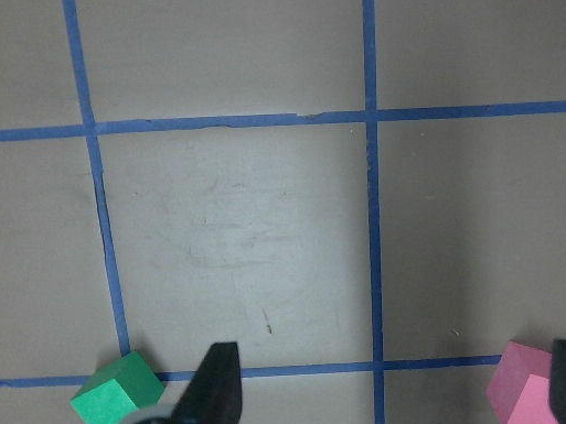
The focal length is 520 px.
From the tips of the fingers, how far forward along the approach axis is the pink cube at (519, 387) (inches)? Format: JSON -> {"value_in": 11}
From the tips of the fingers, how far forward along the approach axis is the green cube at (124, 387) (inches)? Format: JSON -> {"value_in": 10}
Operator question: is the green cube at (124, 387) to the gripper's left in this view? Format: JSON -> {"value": true}
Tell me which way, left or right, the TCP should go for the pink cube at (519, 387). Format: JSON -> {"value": "right"}
